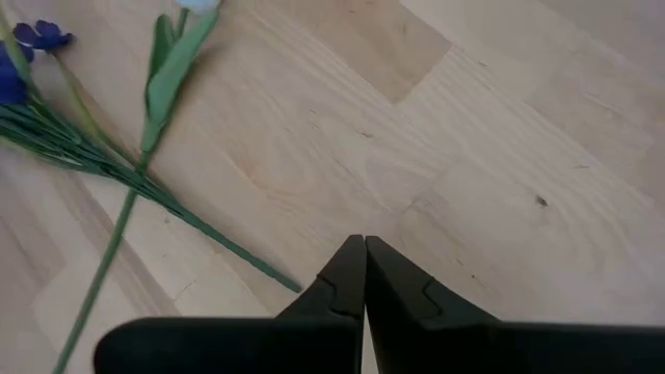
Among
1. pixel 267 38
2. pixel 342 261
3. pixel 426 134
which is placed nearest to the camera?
pixel 342 261

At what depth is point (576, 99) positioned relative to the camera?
17.3cm

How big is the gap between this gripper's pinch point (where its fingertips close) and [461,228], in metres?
0.092

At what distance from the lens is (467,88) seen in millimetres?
187

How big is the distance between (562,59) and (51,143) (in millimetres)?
334

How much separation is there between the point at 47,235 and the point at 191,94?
0.155 meters

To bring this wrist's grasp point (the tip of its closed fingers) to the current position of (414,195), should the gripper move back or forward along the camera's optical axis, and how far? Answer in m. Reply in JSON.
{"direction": "forward", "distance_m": 0.079}

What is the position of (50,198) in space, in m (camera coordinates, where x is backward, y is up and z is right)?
(-0.252, -0.008, -0.215)

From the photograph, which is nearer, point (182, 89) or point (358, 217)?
point (358, 217)

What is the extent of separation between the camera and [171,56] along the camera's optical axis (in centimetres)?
21.8

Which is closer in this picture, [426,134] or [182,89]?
[426,134]

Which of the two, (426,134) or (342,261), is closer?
(342,261)

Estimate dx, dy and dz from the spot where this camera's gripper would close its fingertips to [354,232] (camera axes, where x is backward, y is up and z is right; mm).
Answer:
(-85, -7, 1)

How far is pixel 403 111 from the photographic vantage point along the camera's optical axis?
194 mm

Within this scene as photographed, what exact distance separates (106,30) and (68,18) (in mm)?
42

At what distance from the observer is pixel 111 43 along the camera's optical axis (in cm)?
25.4

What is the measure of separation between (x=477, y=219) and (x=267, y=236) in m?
0.122

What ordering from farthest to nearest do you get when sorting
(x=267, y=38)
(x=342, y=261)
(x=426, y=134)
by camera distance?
(x=267, y=38) → (x=426, y=134) → (x=342, y=261)

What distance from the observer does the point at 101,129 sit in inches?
9.69

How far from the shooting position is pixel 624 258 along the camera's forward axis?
0.531ft

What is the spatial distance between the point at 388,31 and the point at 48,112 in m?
0.244

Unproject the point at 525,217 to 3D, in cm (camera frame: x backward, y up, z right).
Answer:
(-17.4, -1.5, 9.9)

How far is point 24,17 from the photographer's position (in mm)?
278

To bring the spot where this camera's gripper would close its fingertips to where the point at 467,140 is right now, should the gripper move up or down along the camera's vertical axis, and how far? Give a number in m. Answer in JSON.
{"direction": "up", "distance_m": 0.045}

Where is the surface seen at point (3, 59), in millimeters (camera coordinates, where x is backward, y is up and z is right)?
(-239, 92, -237)

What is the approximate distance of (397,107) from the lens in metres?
0.195

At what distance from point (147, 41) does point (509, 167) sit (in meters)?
0.261
